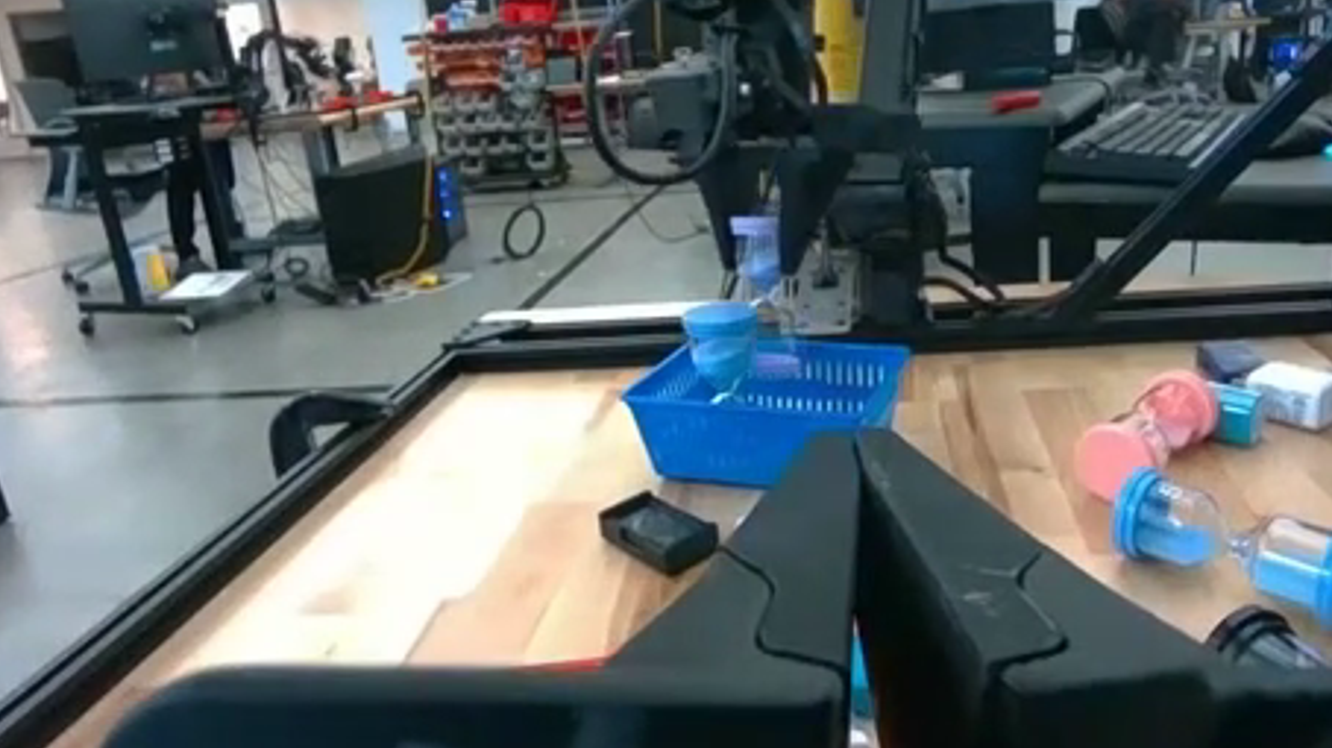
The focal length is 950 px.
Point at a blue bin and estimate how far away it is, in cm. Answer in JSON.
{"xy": [729, 441], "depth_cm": 55.3}
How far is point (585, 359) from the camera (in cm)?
78.5
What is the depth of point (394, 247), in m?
4.416
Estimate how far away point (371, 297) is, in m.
4.262
